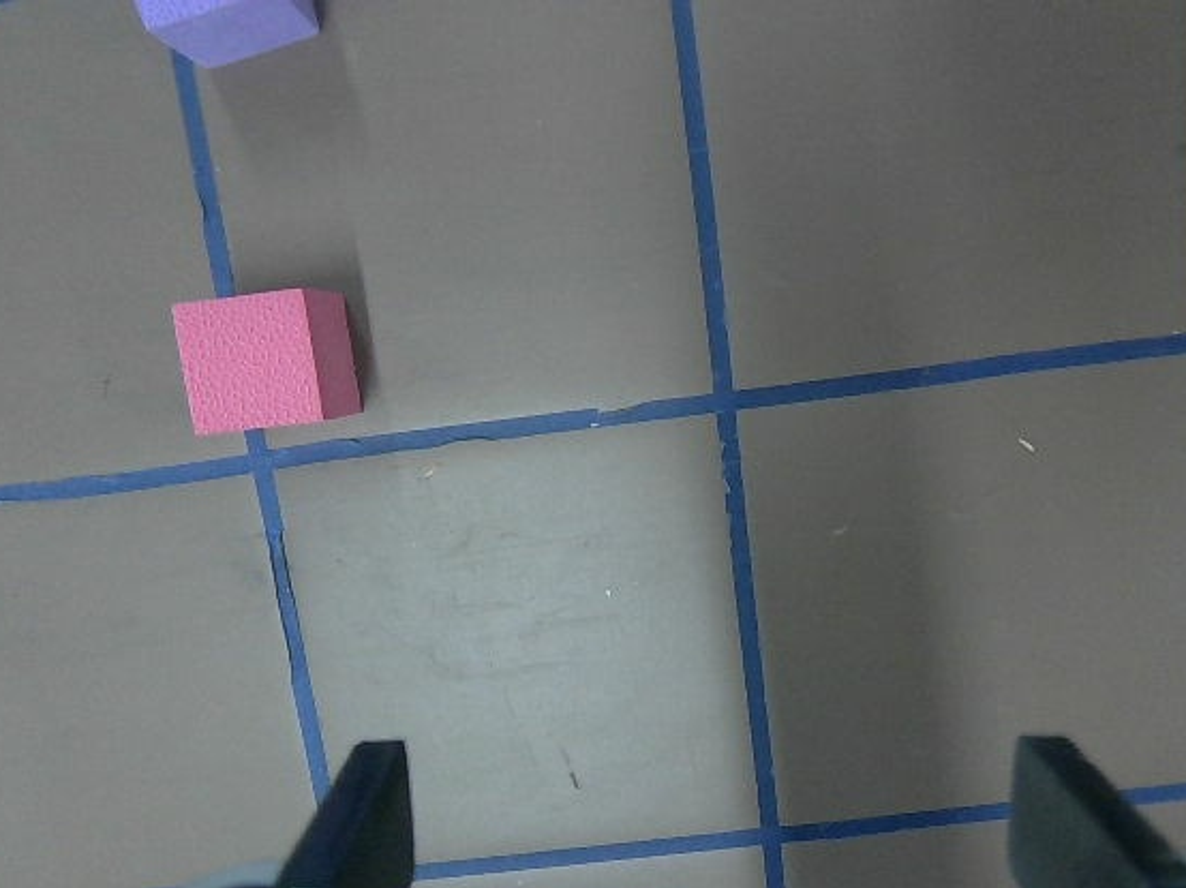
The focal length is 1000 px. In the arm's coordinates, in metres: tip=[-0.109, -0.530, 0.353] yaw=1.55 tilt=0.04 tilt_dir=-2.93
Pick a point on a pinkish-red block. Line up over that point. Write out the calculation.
Pinkish-red block: pixel (266, 358)
Where the gripper would land: (684, 470)
Error right in the picture ≈ -0.184 m
Error up in the picture ≈ 0.061 m
Picture right, in the arm's axes = (cos(yaw), sin(yaw)) = (cos(1.55), sin(1.55)) = (0.021, 1.000)
Picture up, in the arm's axes = (-sin(yaw), cos(yaw)) = (-1.000, 0.021)
Move = error right × picture right + error up × picture up = -0.184 × (0.021, 1.000) + 0.061 × (-1.000, 0.021) = (-0.065, -0.183) m
Goal = tip + move = (-0.109, -0.530) + (-0.065, -0.183) = (-0.174, -0.713) m
Distance to move = √((-0.065)² + (-0.183)²) = 0.194 m
Already lined up (within 0.02 m)? 0.194 ≥ 0.02, so no
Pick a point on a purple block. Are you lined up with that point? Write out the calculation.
Purple block: pixel (215, 33)
Where the gripper would land: (684, 470)
Error right in the picture ≈ -0.203 m
Error up in the picture ≈ 0.204 m
Picture right, in the arm's axes = (cos(yaw), sin(yaw)) = (cos(1.55), sin(1.55)) = (0.021, 1.000)
Picture up, in the arm's axes = (-sin(yaw), cos(yaw)) = (-1.000, 0.021)
Move = error right × picture right + error up × picture up = -0.203 × (0.021, 1.000) + 0.204 × (-1.000, 0.021) = (-0.208, -0.199) m
Goal = tip + move = (-0.109, -0.530) + (-0.208, -0.199) = (-0.317, -0.729) m
Distance to move = √((-0.208)² + (-0.199)²) = 0.288 m
Lined up (within 0.02 m)? 0.288 ≥ 0.02, so no
